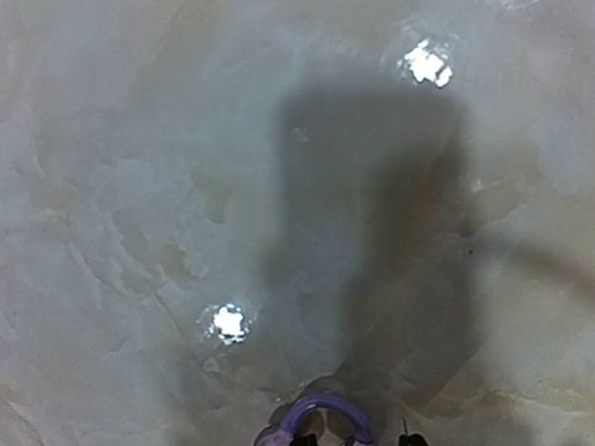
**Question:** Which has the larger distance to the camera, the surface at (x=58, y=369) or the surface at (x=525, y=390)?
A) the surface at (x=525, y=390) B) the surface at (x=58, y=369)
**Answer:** B

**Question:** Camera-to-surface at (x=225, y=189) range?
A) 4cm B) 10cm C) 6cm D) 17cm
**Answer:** B

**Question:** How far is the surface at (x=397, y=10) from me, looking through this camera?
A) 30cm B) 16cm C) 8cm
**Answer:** C

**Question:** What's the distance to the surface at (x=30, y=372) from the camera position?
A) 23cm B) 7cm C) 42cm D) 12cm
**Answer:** D

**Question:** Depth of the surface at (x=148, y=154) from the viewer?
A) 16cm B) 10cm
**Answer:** B

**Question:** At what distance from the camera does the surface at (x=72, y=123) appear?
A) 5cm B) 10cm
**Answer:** B

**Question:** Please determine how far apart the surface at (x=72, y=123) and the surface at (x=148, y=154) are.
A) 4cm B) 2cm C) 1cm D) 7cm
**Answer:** B

